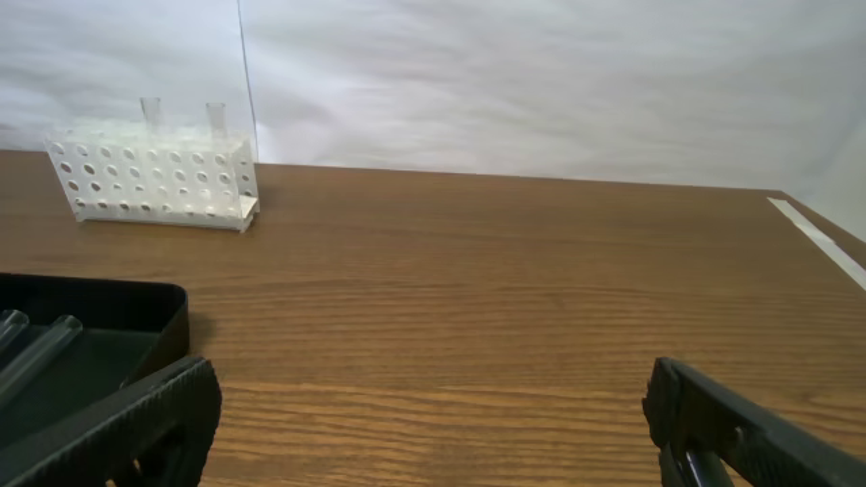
1. Should the TCP slide left or right to align with the test tube at (37, 356)?
Left.
2. How far must the jaws travel forward to reach the level of the test tube at (37, 356)? Round it.
About 12 cm.
